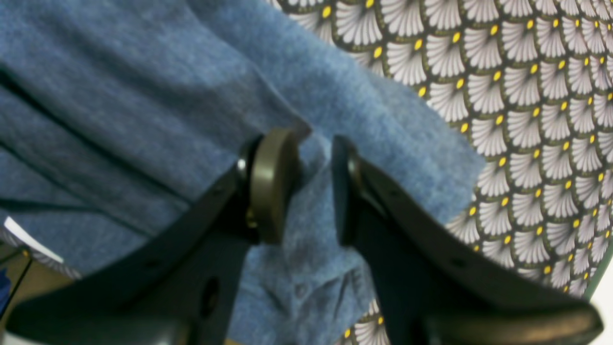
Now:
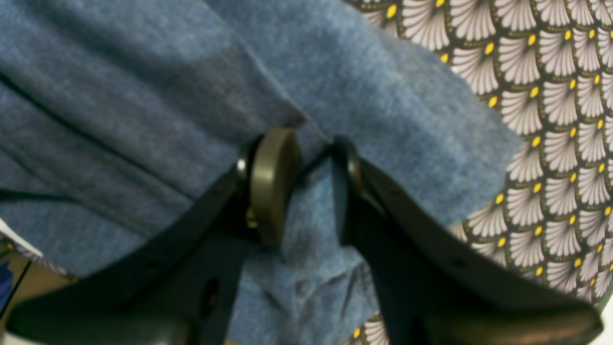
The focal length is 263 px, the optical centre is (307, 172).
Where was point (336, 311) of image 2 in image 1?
[330, 312]
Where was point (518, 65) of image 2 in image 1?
[485, 97]
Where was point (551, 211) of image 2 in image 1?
[519, 222]
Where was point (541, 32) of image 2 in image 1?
[506, 69]
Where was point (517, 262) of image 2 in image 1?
hidden
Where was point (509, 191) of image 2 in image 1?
[481, 205]
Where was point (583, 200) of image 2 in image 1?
[549, 213]
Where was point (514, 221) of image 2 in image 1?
[486, 231]
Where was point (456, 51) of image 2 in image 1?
[432, 85]
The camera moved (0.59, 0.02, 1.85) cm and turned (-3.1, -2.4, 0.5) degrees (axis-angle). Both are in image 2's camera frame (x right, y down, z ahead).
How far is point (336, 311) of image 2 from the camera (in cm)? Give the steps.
Same point in image 1: (330, 312)
Lens distortion: small
Corrected for the turn = (330, 312) rotated by (3.1, 2.4, -0.5) degrees = (342, 295)
Shift in y = 295 - 311 = -16 px
Pixels from centre = 295 - 172 = 123 px
Depth = (focal length * move down - pixels from centre * move ahead) / shift = (263 * 0.02 - 123 * 1.85) / (-16) = (5.26 - 227.55) / (-16) = -222.29 / (-16) = 13.9 cm
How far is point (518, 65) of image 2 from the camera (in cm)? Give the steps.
Same point in image 1: (485, 97)
Lens distortion: small
Corrected for the turn = (485, 97) rotated by (3.1, 2.4, -0.5) degrees = (504, 77)
Shift in x = 504 - 518 = -14 px
Pixels from centre = 504 - 307 = 197 px
Depth = (focal length * move right - pixels from centre * move ahead) / shift = (263 * 0.59 - 197 * 1.85) / (-14) = (155.17 - 364.45) / (-14) = -209.28 / (-14) = 14.9 cm
